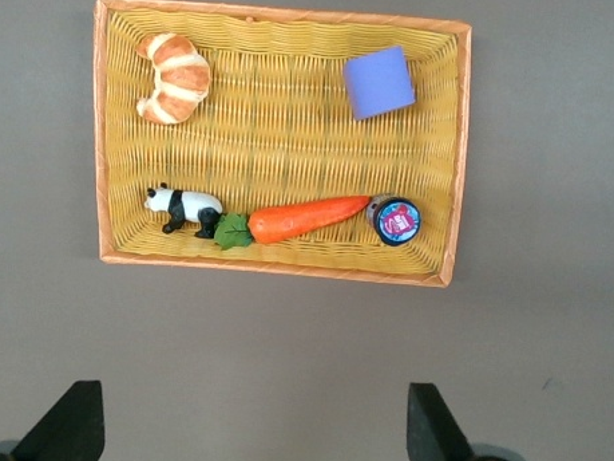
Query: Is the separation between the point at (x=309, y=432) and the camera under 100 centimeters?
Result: Yes.
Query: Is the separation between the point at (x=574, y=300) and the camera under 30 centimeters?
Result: No.
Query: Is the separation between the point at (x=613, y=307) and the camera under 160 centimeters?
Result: Yes.
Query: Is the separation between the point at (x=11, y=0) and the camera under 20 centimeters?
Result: No.
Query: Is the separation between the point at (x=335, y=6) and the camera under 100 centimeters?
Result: Yes.
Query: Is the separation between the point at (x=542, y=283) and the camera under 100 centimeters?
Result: Yes.
